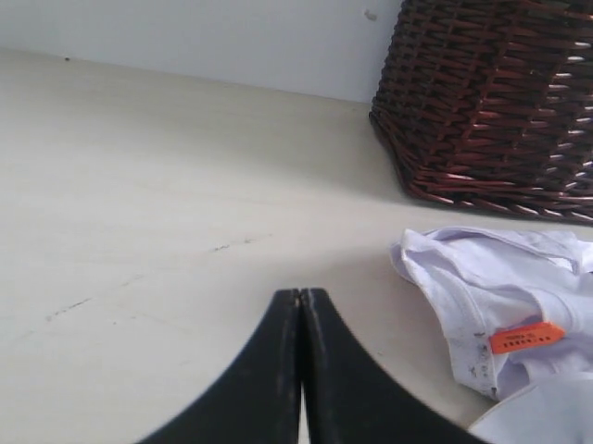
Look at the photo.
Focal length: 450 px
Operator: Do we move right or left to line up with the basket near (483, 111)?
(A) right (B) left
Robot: A
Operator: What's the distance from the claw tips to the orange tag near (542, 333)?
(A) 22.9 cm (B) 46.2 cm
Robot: A
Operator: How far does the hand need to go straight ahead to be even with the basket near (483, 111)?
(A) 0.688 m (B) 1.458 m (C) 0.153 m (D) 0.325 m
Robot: D
